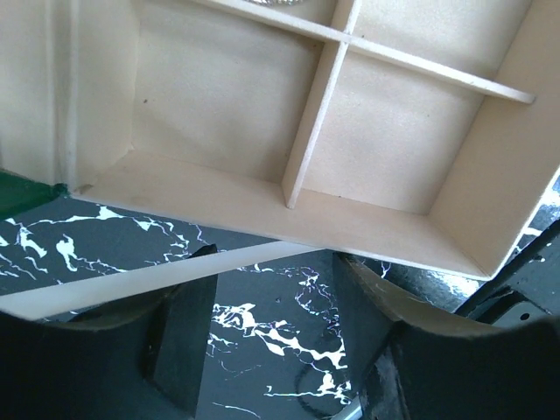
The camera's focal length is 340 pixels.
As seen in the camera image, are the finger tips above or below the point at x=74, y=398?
above

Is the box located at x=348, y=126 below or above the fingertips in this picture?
above

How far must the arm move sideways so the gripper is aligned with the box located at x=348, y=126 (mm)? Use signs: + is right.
+34

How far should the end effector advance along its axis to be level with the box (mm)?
57

